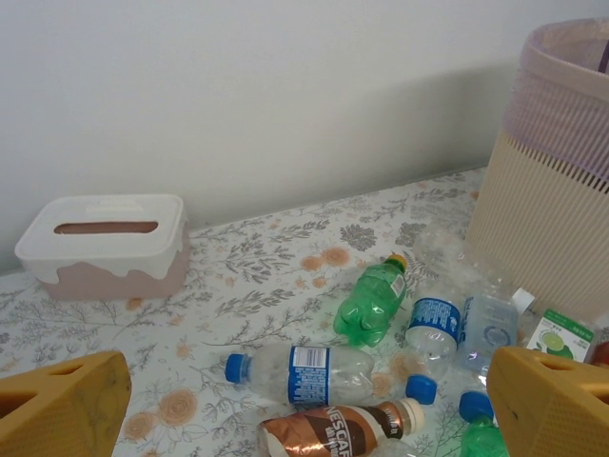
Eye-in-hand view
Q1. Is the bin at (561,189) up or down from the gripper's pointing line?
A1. down

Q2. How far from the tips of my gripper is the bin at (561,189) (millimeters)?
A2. 420 millimeters

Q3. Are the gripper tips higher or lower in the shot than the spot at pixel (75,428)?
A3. higher

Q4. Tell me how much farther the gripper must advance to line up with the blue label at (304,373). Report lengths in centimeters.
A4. 21.0 centimeters

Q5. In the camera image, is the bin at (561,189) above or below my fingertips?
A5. above

